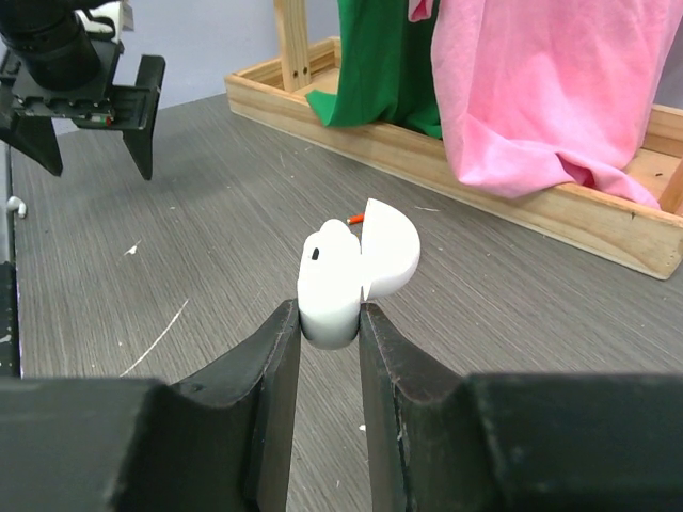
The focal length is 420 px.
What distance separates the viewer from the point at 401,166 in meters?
0.462

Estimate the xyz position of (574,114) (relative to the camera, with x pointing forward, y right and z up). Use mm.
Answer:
(410, 236, 144)

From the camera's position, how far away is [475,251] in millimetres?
379

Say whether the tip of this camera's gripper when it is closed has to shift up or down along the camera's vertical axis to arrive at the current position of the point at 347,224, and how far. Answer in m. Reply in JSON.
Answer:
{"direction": "up", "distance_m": 0.054}

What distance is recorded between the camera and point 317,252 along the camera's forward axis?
143 mm

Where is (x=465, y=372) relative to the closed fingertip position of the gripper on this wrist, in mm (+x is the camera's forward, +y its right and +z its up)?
(140, 92, -60)

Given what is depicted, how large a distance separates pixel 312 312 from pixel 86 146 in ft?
1.864

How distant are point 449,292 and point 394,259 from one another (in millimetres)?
229

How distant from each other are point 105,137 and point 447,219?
479mm

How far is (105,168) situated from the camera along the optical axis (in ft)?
1.687

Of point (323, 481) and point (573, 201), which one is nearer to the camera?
point (323, 481)

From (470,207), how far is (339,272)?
33.1 cm

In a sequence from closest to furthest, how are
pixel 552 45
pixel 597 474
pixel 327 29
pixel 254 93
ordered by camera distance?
1. pixel 597 474
2. pixel 552 45
3. pixel 254 93
4. pixel 327 29

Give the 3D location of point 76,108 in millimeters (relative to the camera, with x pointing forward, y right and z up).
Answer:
(355, -222, 131)

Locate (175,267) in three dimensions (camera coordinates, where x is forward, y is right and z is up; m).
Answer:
(0.378, -0.145, -0.006)

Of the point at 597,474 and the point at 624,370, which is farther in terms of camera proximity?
the point at 624,370

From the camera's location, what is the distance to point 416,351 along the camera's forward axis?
0.316 ft

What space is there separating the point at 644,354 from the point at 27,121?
545 millimetres

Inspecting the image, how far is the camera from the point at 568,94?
40.7cm

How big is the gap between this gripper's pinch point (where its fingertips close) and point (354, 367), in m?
0.158

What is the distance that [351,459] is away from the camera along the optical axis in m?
0.249

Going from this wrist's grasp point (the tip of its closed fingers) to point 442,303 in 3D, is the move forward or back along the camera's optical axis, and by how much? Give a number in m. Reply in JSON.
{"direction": "forward", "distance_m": 0.186}

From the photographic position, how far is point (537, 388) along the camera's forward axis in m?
0.033

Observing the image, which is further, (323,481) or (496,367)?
(496,367)

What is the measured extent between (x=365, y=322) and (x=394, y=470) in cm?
6.0

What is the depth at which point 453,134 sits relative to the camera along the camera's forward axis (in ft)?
1.096

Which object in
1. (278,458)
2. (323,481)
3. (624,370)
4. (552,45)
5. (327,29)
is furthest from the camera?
(327,29)
